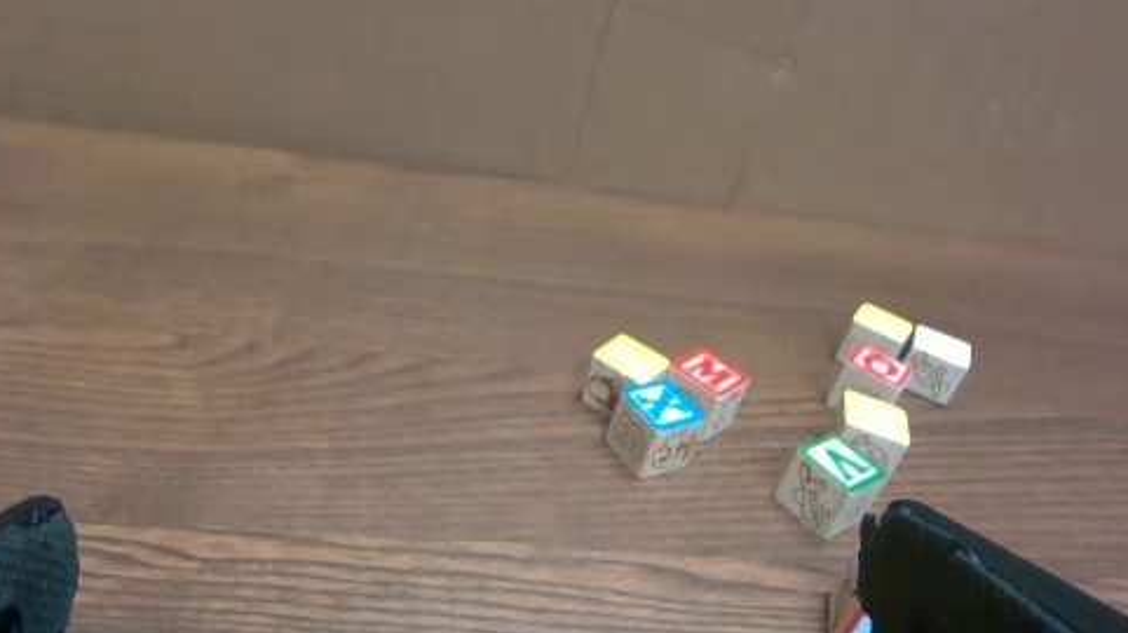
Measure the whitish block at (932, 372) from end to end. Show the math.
Physical span ~ 3.7 cm
Edge pixels: (924, 394), (947, 336)
Apparent span = sqrt((947 - 924)**2 + (394 - 336)**2) = 62 px
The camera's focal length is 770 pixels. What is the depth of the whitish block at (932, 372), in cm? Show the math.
Depth = focal length * physical span / apparent span = 770 * 3.7 / 62 = 46.0 cm
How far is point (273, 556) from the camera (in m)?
0.284
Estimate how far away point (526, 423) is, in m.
0.373
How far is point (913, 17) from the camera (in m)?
0.588
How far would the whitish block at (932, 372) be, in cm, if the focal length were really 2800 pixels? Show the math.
Depth = focal length * physical span / apparent span = 2800 * 3.7 / 62 = 167.1 cm
